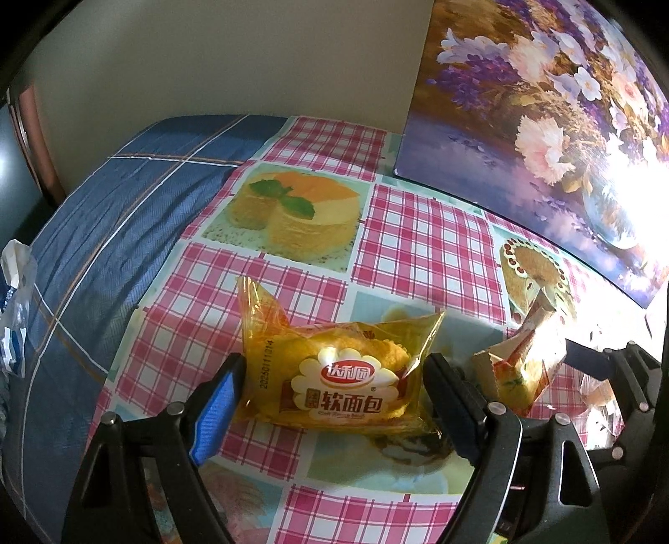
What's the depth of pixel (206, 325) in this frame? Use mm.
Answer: 142 millimeters
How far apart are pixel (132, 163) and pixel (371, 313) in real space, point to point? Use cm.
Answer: 35.7 centimeters
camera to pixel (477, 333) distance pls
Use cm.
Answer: 15.7 centimeters
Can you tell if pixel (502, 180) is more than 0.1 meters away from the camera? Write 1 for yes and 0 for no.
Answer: 1
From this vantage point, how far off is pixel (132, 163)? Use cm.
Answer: 23.8 centimeters
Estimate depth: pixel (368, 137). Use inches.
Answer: 11.2 inches
